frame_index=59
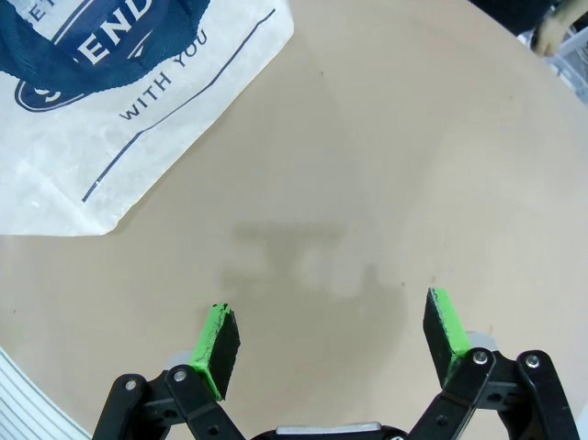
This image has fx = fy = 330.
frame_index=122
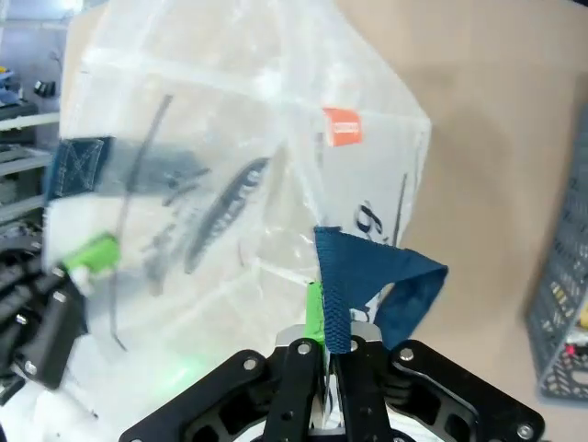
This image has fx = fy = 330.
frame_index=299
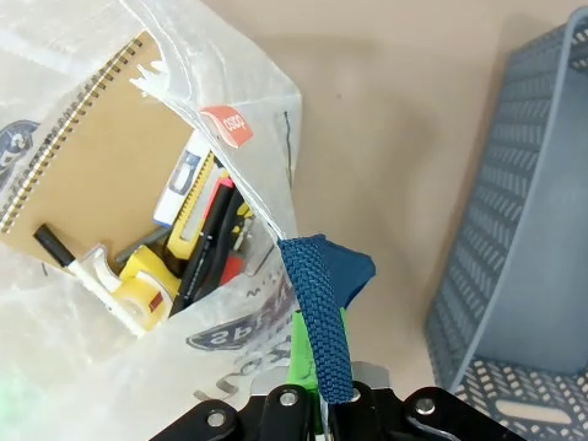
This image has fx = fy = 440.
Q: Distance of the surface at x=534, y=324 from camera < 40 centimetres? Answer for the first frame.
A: Yes
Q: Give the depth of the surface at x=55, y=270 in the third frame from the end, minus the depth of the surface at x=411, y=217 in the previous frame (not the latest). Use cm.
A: -12.3 centimetres
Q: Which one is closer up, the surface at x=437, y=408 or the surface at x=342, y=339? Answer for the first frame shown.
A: The surface at x=437, y=408
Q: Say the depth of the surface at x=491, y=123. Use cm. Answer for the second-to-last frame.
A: Approx. 29.7 centimetres
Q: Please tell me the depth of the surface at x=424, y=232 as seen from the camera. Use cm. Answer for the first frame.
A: Approx. 26.0 centimetres
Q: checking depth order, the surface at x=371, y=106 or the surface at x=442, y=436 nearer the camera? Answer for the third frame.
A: The surface at x=442, y=436
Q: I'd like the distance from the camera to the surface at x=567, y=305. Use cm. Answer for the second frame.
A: Approx. 21.2 centimetres
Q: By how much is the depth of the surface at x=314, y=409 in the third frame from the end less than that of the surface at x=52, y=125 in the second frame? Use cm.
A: 154.8 centimetres
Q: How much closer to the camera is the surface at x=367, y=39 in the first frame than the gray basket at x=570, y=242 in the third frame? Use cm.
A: 9.8 centimetres
